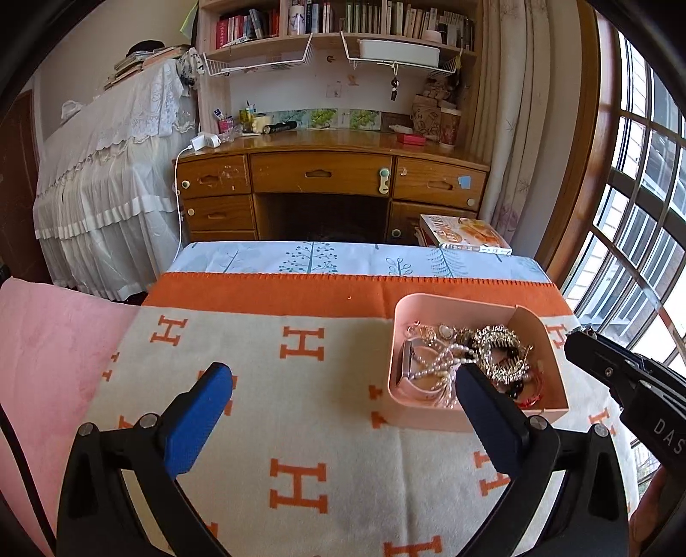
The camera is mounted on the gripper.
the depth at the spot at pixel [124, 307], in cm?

47.6cm

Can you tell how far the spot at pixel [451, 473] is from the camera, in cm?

16.7cm

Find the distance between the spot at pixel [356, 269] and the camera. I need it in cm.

37.2cm

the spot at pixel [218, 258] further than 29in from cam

no

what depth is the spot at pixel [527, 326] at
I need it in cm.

24.4cm

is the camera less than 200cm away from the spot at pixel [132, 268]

yes

